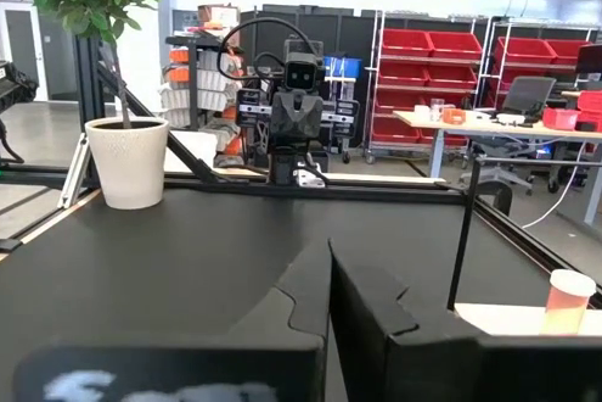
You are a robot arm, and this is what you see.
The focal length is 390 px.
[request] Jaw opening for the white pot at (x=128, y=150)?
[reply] About 105 millimetres
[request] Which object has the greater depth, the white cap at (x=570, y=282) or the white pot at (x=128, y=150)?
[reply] The white pot
